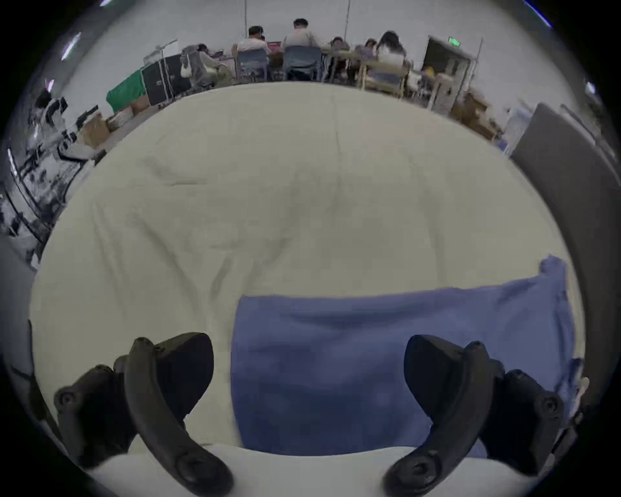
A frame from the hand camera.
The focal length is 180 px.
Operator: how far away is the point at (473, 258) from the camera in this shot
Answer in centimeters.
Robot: 16.9 cm.
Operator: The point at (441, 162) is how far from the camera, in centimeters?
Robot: 28.6 cm.
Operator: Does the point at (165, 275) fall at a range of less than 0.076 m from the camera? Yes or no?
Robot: No.
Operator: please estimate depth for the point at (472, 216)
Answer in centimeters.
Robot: 20.8 cm.
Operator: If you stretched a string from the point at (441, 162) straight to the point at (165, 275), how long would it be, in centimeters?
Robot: 48.2 cm.
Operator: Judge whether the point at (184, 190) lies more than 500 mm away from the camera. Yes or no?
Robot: No.
